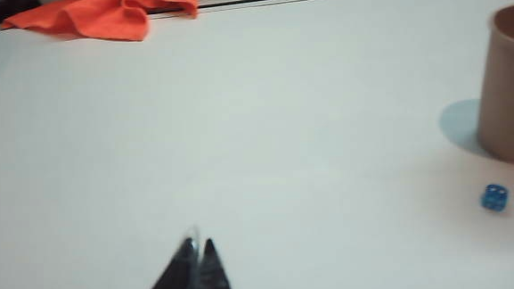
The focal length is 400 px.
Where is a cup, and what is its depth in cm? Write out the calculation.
Location: (497, 101)
Endpoints: (496, 12), (496, 156)
Size in the image = 156 - 12 = 144 px
Physical size ≈ 10.0 cm
Distance from the camera = focal length · physical size / size in the image = 400 · 10.0 / 144 = 27.8 cm
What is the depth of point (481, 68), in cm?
38.4
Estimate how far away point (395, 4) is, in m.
0.523
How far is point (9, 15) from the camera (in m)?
0.621
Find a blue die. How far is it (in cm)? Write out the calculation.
Location: (494, 196)
Endpoints: (491, 208), (498, 184)
Size in the image = √((498 - 491)² + (208 - 184)²) = 25 px
Physical size ≈ 1.5 cm
Distance from the camera = focal length · physical size / size in the image = 400 · 1.5 / 25 = 24.0 cm
